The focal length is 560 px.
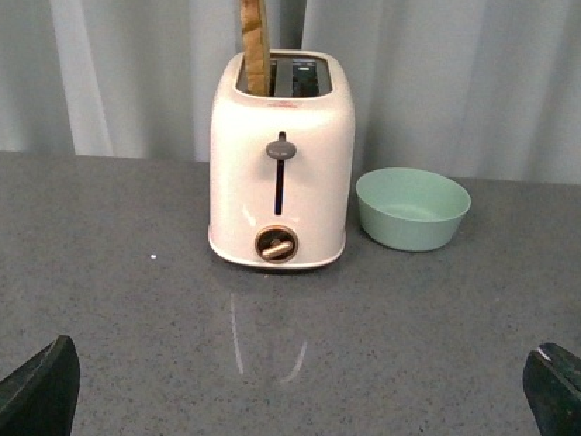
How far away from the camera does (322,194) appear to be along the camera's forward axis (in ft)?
1.626

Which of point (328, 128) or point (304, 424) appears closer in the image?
point (304, 424)

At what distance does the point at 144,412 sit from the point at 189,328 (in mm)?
96

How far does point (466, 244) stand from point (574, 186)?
0.249m

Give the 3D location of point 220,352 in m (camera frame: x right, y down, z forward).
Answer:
(-0.057, 0.109, 0.448)

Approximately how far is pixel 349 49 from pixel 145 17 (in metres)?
0.256

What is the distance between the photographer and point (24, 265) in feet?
1.774

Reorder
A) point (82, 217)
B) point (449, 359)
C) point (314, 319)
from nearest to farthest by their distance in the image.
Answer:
point (449, 359) → point (314, 319) → point (82, 217)

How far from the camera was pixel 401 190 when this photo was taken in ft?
2.209

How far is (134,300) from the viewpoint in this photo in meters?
0.500

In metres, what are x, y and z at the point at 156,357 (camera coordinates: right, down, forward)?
(-0.107, 0.112, 0.438)

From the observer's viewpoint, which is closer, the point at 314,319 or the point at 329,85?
the point at 314,319

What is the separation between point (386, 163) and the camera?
78.1cm

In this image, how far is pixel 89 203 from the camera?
0.660m

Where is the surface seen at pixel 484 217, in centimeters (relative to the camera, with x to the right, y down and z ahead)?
(22.6, 0.0, 67.7)

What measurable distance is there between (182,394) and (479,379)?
22.8 cm

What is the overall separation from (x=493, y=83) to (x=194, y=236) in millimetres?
414

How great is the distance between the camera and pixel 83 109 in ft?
2.405

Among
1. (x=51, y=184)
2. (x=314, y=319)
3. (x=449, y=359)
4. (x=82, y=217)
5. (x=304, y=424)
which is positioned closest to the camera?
(x=304, y=424)

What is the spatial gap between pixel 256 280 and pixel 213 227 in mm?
66

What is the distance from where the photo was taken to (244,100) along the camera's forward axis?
1.584 feet

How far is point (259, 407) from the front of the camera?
0.401 m

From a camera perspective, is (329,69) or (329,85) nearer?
(329,85)
